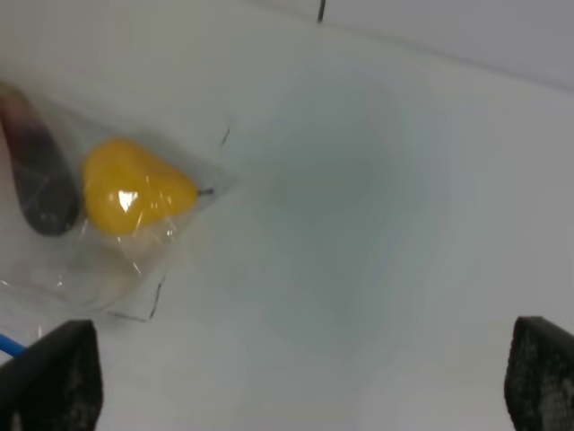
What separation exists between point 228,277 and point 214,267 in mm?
15

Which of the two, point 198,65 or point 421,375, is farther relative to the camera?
point 198,65

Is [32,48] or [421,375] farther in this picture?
[32,48]

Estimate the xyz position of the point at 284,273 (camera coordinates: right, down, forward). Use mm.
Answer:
(0, 47, 462)

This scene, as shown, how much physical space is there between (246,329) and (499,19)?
0.397 m

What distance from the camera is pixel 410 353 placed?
0.434m

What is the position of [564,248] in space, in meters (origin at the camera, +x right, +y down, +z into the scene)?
(0.254, 0.027, 0.497)

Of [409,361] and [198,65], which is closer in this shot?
[409,361]

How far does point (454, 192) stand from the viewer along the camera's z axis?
52.0 cm

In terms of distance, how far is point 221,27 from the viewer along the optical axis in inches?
24.01

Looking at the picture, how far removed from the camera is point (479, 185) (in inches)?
20.73

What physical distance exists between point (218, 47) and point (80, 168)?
20.8cm

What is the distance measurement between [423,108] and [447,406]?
1.000 ft

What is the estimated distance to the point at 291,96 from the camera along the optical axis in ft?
1.860

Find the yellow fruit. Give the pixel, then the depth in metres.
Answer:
(135, 197), 0.447 metres

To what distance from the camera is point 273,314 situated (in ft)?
1.451

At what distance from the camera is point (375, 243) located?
1.587 feet

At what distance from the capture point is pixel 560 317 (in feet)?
1.511
